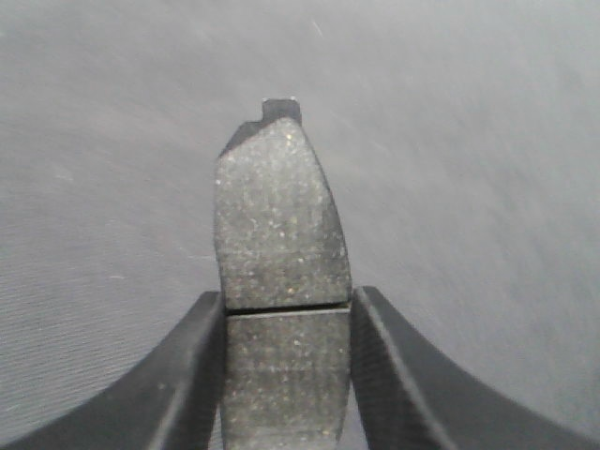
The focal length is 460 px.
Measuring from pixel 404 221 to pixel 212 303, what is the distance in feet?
1.005

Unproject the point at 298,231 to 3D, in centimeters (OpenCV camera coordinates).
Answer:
(0.2, 0.7, 11.6)

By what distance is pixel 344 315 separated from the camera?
116mm

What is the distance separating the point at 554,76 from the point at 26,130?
589 mm

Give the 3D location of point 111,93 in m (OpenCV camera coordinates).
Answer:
(-0.141, -0.088, 0.369)

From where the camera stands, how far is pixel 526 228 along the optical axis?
0.427 metres

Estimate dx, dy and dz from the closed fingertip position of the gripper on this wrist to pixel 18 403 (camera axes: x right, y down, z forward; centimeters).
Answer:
(-14.4, 7.6, 12.7)

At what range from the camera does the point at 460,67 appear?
53.5 centimetres

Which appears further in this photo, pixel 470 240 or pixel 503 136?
pixel 503 136

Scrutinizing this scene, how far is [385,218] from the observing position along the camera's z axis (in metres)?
0.384

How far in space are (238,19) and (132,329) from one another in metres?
0.321

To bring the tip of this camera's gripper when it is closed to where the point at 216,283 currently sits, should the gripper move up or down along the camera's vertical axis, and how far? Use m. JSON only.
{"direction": "down", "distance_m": 0.023}

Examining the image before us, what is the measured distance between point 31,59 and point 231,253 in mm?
334

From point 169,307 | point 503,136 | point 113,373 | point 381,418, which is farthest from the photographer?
point 503,136

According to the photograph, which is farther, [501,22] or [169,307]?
[501,22]

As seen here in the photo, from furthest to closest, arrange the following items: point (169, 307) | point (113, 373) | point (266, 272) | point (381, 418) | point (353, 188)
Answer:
point (353, 188), point (169, 307), point (113, 373), point (266, 272), point (381, 418)

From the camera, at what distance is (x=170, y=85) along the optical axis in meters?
0.392

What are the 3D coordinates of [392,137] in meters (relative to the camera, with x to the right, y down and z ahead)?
(0.098, -0.063, 0.438)

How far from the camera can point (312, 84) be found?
0.445 metres

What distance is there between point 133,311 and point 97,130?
0.470ft

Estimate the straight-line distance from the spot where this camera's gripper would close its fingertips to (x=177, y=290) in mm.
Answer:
197

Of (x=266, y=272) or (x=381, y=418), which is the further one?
(x=266, y=272)

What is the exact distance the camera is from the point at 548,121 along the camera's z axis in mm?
529

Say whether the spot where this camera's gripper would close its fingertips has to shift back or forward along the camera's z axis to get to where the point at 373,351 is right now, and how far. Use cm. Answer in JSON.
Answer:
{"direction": "back", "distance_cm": 2.4}

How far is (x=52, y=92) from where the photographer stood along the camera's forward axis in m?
0.354

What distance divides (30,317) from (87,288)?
3.4 centimetres

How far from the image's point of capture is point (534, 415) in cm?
6.5
